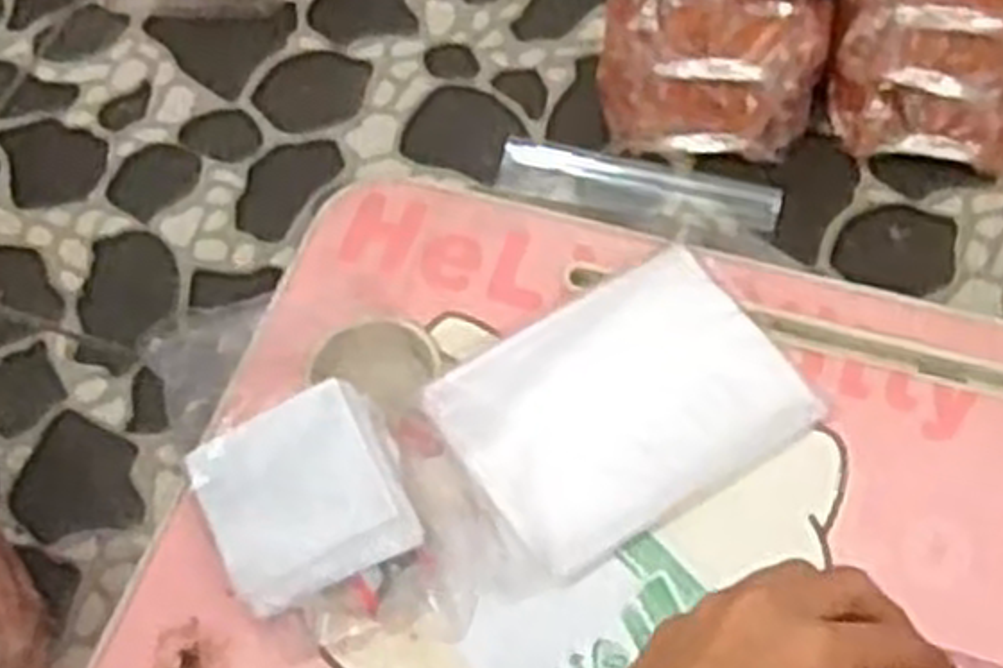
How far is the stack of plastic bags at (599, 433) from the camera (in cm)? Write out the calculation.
Edge pixels: (479, 495), (759, 327)
Actual span: about 17.6 cm
Span in pixels = sqrt((759 - 479)^2 + (495 - 327)^2) = 327 px
Focal length: about 1360 px
Distance = focal length * actual span / span in pixels = 1360 * 17.6 / 327 = 73.2 cm
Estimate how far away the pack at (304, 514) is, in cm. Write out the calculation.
Edge pixels: (211, 542), (397, 452)
Actual span: about 10.7 cm
Span in pixels = sqrt((397 - 211)^2 + (542 - 452)^2) = 207 px
Distance = focal length * actual span / span in pixels = 1360 * 10.7 / 207 = 70.3 cm
